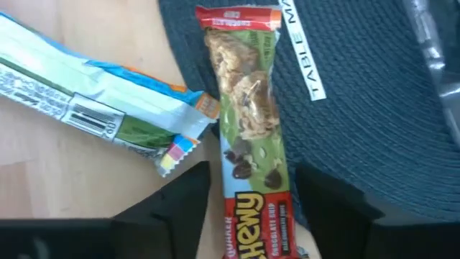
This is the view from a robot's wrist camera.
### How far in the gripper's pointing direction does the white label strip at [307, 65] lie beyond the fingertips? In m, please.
0.032 m

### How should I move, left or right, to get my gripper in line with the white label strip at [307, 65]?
right

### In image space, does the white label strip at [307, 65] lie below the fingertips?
no

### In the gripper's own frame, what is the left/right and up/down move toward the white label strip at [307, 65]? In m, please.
0.030 m to the right, 0.045 m up

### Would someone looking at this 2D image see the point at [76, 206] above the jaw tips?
no

